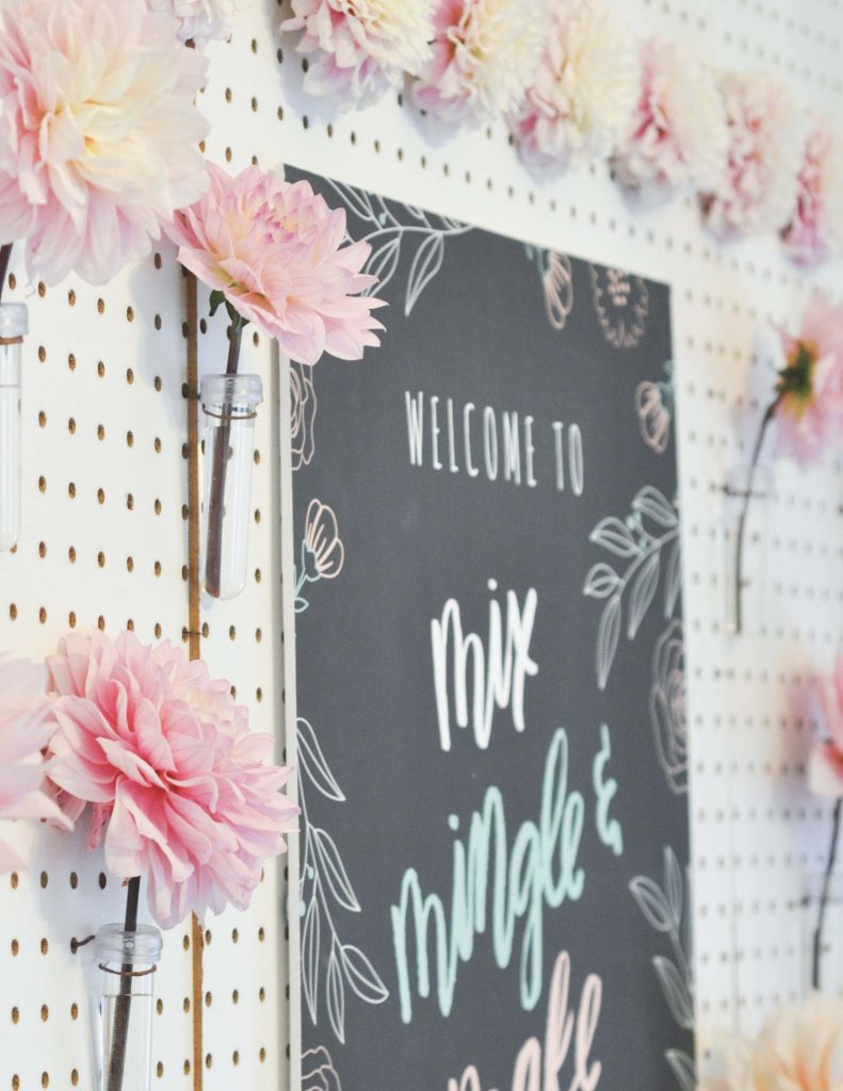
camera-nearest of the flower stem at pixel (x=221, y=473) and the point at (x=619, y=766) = the flower stem at pixel (x=221, y=473)
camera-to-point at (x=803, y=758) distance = 1290 mm
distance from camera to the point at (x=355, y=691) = 1004 mm
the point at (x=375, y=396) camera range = 1027 mm
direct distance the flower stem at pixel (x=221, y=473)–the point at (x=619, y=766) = 311 mm
